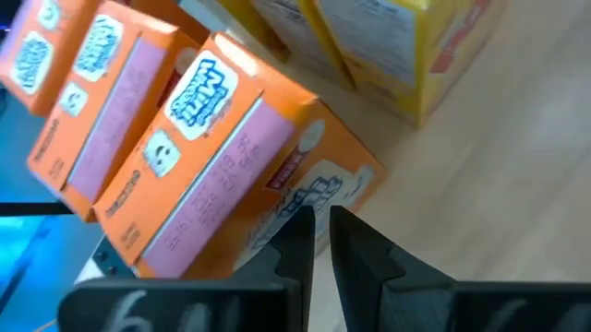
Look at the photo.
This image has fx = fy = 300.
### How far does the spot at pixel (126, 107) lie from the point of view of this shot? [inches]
Roughly 3.6 inches from the viewpoint.

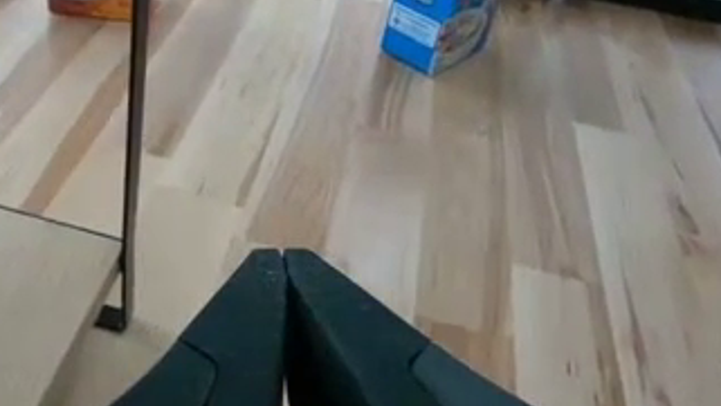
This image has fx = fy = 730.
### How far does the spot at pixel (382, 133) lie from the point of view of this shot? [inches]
Roughly 17.2 inches from the viewpoint.

